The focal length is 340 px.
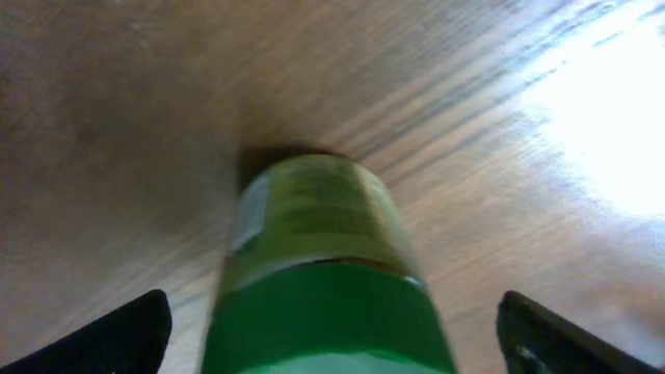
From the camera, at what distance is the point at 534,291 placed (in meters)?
0.193

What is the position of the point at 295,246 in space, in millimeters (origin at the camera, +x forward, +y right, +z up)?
(89, -9, -16)

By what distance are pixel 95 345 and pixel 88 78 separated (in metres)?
0.088

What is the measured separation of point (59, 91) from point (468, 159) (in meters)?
0.153

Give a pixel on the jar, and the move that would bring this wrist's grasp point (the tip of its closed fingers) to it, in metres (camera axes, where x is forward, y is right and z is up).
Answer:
(316, 234), offset (-0.003, -0.003, 0.022)

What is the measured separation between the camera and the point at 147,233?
0.148 m

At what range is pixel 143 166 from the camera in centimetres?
13.0

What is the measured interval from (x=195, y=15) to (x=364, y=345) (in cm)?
10.5

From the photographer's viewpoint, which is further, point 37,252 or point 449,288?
point 449,288

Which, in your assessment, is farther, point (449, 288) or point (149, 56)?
point (449, 288)

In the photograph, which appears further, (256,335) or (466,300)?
(466,300)

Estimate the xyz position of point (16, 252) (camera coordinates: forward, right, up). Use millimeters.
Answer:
(148, -138, -30)

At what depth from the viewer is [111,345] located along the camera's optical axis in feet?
0.235

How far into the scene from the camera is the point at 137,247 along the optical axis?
15.1cm

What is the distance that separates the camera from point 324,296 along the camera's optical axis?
2.93 inches

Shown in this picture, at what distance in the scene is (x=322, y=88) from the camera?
0.393ft

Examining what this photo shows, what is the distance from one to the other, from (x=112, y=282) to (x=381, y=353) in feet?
0.494

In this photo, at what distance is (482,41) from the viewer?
0.379 feet
